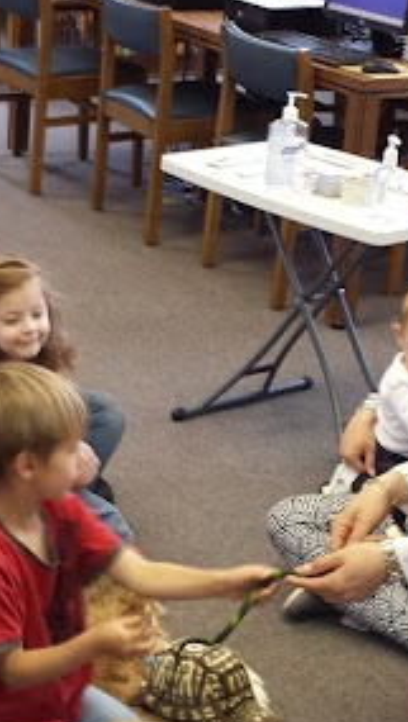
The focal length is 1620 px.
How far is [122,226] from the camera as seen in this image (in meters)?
5.74

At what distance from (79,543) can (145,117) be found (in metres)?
3.32

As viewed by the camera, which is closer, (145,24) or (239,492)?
(239,492)

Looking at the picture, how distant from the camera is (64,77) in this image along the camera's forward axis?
5935 millimetres

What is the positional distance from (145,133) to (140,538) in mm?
2436

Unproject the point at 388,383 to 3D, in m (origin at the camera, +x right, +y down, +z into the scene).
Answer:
(0.37, 0.05, 3.21)

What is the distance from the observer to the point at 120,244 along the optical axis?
18.2 feet

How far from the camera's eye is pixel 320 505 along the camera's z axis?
3233mm

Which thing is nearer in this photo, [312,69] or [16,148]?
[312,69]

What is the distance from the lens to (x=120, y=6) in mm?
5463

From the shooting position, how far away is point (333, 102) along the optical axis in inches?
240

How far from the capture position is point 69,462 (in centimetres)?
225

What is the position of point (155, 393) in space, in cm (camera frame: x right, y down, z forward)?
(-13, 9, 422)

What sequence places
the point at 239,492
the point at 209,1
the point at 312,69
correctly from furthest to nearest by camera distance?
the point at 209,1 → the point at 312,69 → the point at 239,492

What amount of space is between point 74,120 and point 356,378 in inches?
89.5

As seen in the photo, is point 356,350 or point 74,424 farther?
point 356,350

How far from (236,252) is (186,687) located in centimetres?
306

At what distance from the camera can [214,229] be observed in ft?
17.4

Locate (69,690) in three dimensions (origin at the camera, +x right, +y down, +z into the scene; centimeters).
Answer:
(-20, 49, 240)

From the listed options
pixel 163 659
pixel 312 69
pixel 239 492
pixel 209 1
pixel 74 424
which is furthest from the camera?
pixel 209 1

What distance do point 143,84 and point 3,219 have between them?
0.80 metres

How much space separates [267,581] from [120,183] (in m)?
4.19

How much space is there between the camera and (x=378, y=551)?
2.27m
